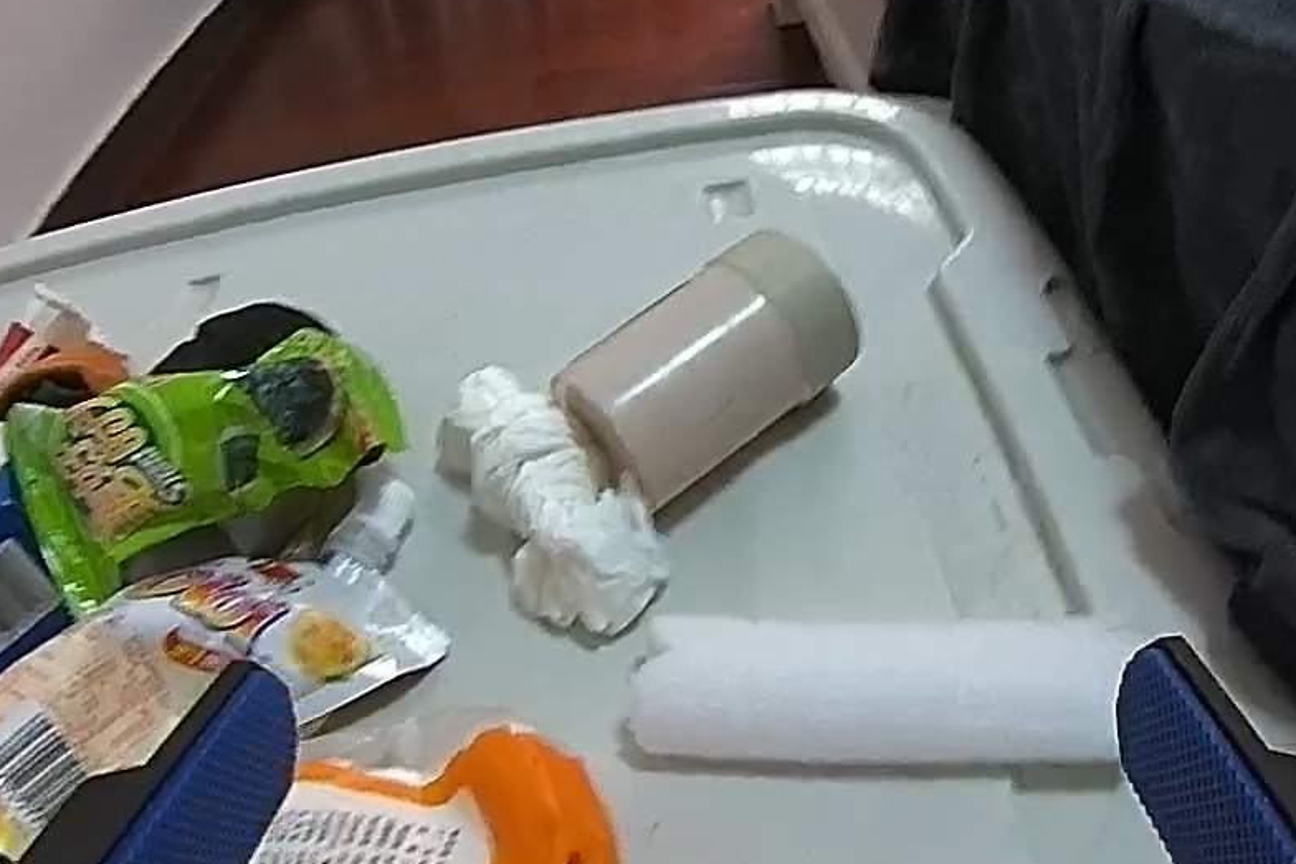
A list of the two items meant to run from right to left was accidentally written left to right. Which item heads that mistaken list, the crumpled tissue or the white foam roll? the crumpled tissue
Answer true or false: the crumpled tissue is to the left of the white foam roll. true
